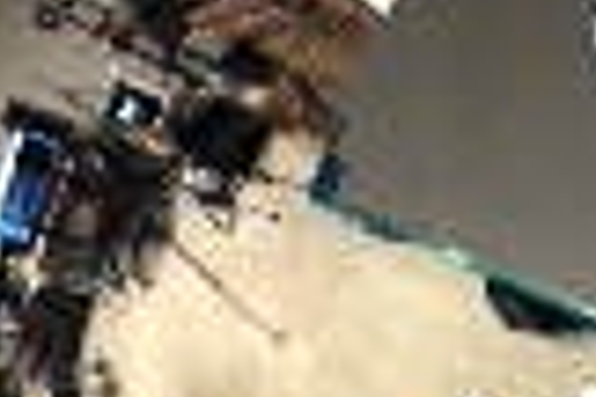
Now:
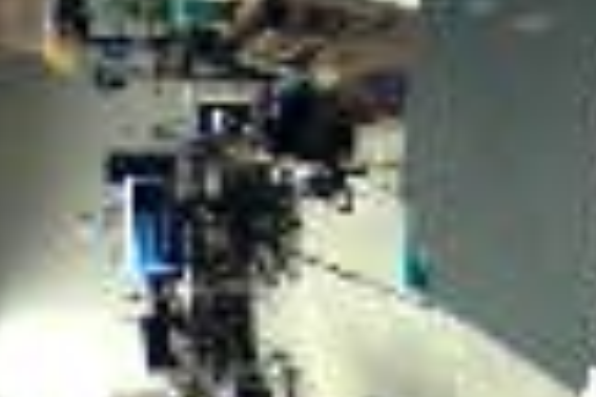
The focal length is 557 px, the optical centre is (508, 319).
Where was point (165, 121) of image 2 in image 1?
[79, 86]
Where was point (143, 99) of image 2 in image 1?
[69, 53]
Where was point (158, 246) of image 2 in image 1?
[24, 207]
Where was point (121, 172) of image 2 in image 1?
[18, 120]
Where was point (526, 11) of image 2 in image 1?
out of view
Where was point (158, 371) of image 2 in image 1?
out of view
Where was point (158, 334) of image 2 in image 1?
out of view
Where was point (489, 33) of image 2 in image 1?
out of view
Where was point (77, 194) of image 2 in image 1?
out of view
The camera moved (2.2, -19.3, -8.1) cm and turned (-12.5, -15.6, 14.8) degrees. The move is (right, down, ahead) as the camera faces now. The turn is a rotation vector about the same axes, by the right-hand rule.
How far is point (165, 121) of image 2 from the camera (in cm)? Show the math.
Same point in image 1: (79, 86)
Lens distortion: too large to triangulate
Estimated depth ≈ 463.6 cm
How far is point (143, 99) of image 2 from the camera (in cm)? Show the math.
Same point in image 1: (69, 53)
Lens distortion: too large to triangulate
Estimated depth ≈ 449.6 cm
